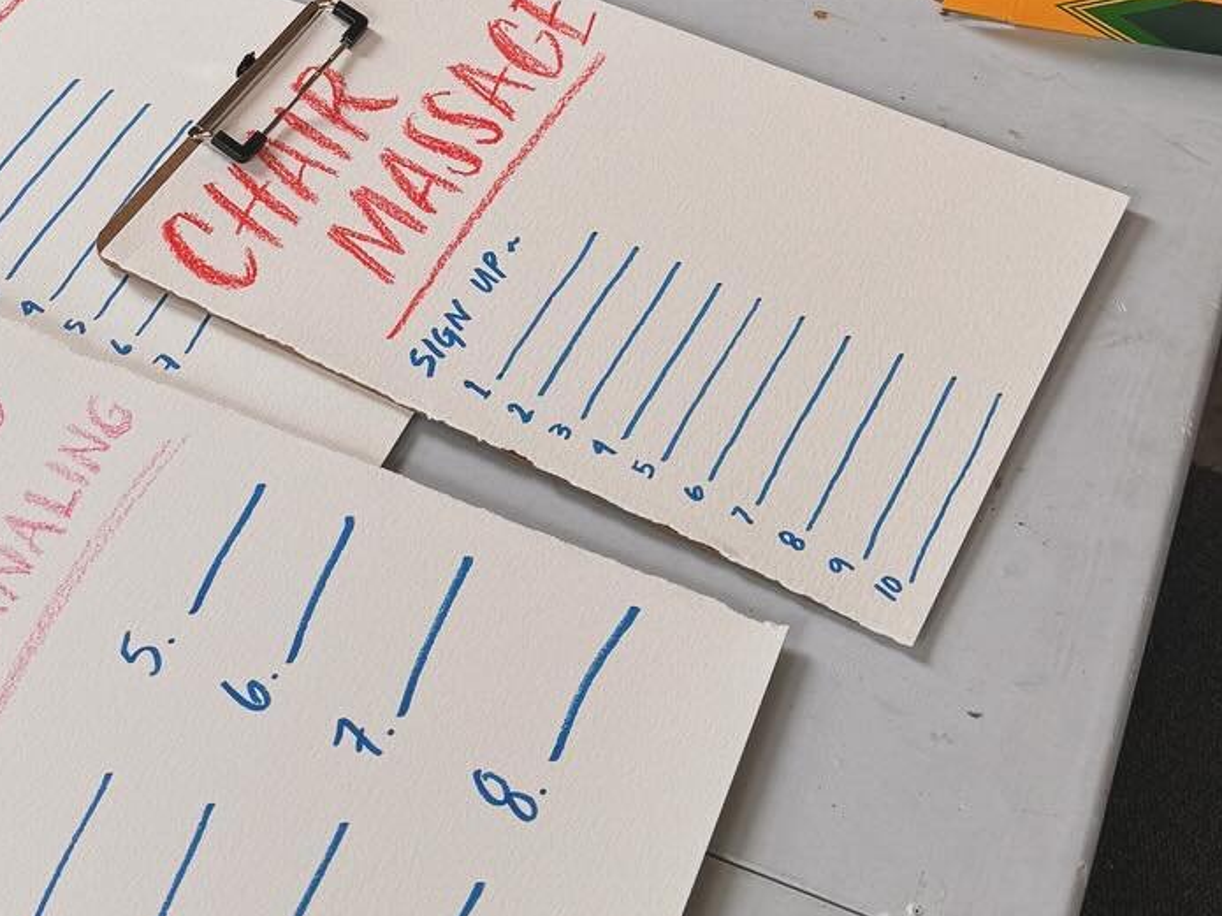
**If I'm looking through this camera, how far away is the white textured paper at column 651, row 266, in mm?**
It's 1346 mm away.

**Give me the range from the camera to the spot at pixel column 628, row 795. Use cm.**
Approximately 120 cm.

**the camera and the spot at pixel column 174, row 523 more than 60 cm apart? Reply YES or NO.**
YES

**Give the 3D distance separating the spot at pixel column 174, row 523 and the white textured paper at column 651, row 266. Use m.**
It's about 0.21 m.

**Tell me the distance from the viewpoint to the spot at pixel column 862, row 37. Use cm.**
I'd say 144 cm.

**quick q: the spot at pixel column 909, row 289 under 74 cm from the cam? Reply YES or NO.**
NO

